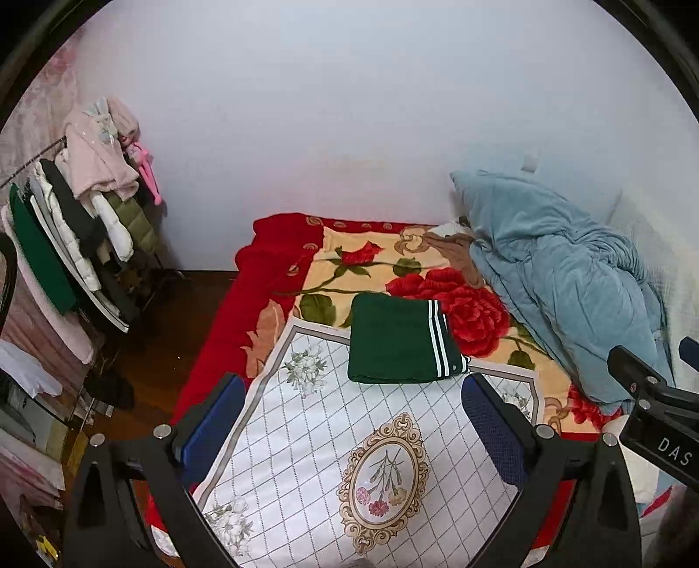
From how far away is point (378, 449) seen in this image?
0.666 meters

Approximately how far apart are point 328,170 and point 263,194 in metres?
0.374

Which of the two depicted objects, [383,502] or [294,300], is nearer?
[383,502]

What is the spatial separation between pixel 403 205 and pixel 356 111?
0.527 meters

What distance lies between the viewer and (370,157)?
1110 mm

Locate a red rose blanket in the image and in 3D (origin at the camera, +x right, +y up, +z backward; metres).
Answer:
[441,297], at (0.370, -0.003, -1.054)

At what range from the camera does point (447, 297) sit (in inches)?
41.34

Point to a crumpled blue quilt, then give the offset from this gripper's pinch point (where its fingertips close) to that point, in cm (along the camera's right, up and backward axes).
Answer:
[559, 279], offset (78.8, 10.0, -64.9)

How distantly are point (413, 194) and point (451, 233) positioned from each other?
10.84 inches

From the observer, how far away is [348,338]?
0.933 metres

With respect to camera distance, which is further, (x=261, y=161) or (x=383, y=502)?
(x=261, y=161)

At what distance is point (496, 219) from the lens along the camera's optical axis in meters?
0.969

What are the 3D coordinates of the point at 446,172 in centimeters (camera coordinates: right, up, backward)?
(45.6, 60.0, -112.1)

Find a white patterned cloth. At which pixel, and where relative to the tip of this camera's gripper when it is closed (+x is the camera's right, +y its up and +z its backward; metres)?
(350,441), offset (-0.005, -0.378, -0.548)

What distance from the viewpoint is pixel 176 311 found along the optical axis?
5.002 ft

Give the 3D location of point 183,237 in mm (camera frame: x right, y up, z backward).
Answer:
(-1137, 399, -1500)

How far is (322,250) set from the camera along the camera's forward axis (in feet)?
4.113

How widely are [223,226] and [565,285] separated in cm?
174.5

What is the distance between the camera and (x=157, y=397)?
114.0 centimetres

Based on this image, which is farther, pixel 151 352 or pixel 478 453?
pixel 151 352
